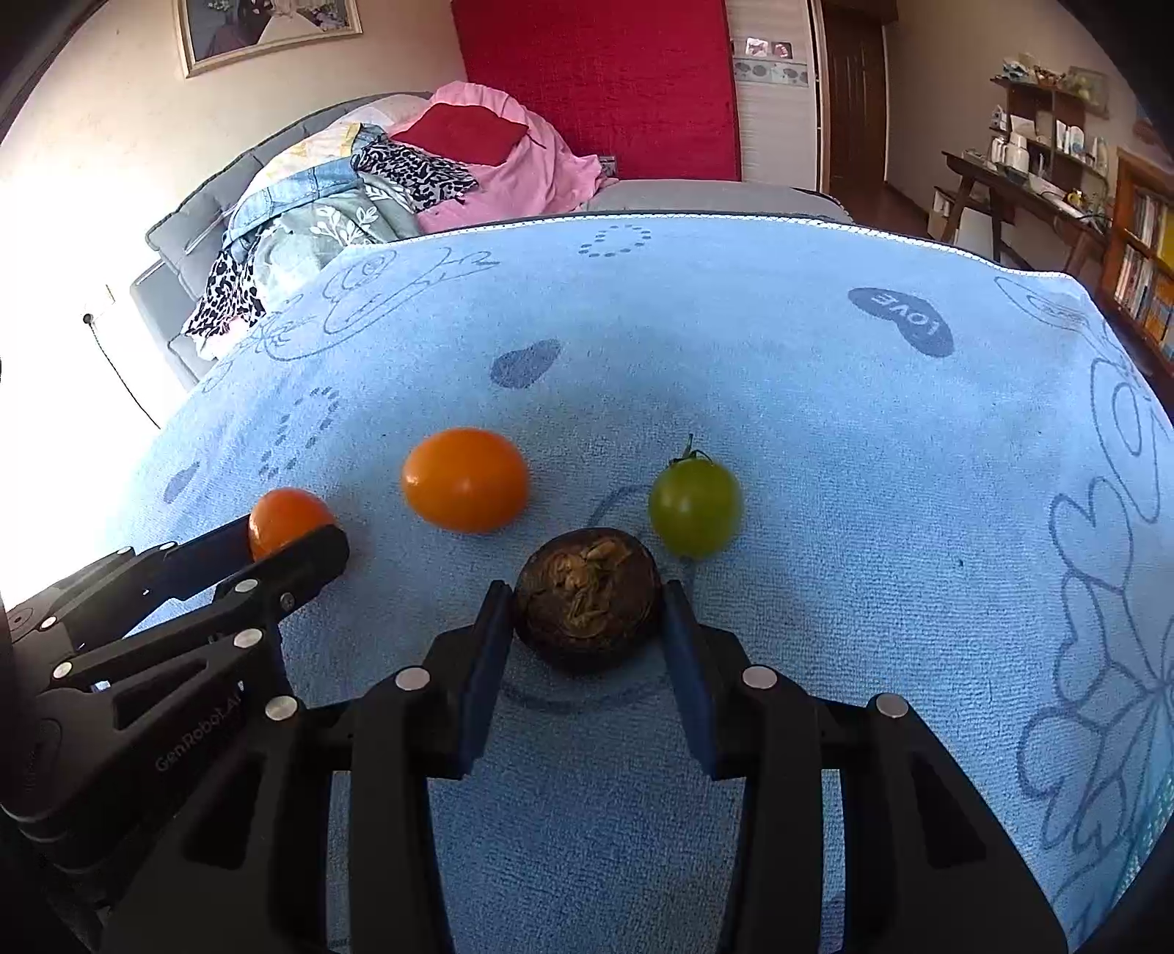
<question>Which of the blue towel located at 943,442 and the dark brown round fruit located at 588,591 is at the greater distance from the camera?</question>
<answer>Probably the blue towel.</answer>
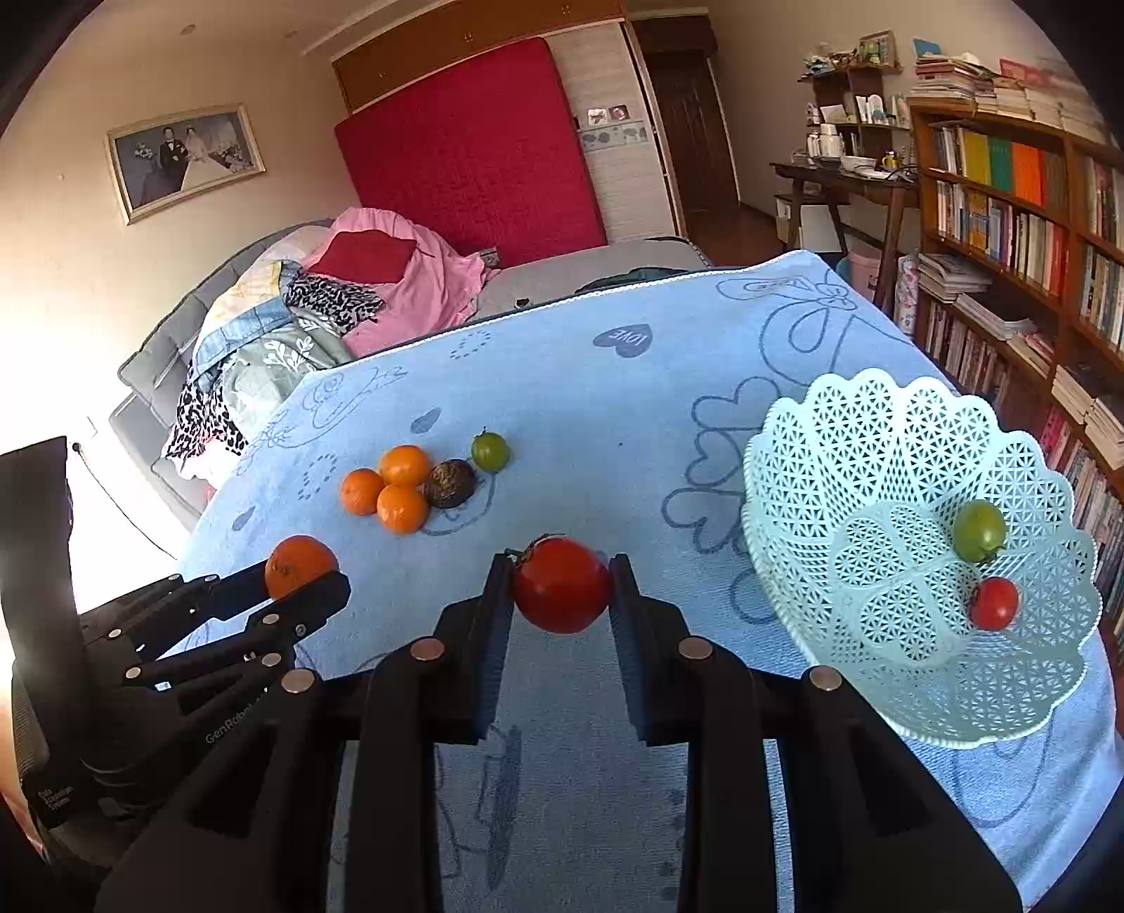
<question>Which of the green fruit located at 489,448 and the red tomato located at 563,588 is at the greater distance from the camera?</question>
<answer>Probably the green fruit.</answer>
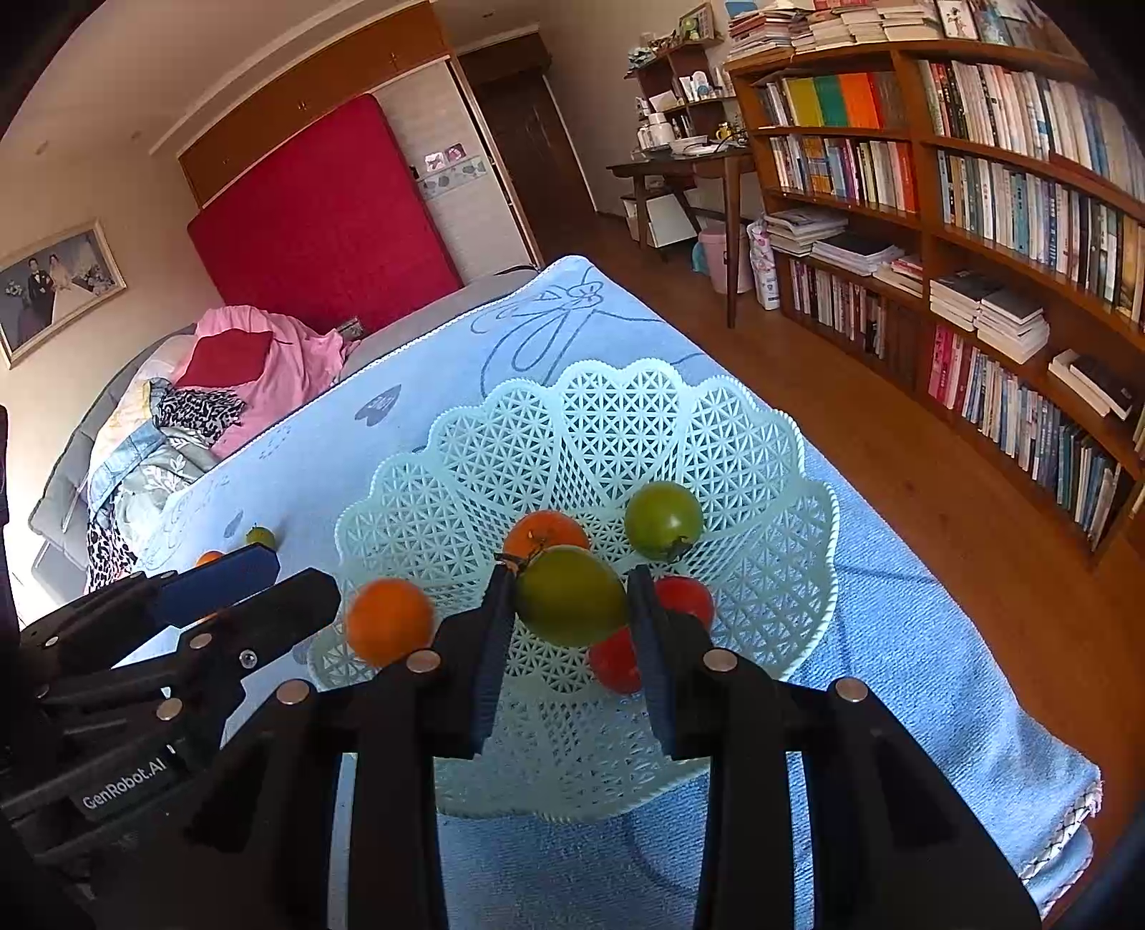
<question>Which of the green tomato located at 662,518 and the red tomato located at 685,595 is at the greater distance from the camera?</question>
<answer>Probably the green tomato.</answer>
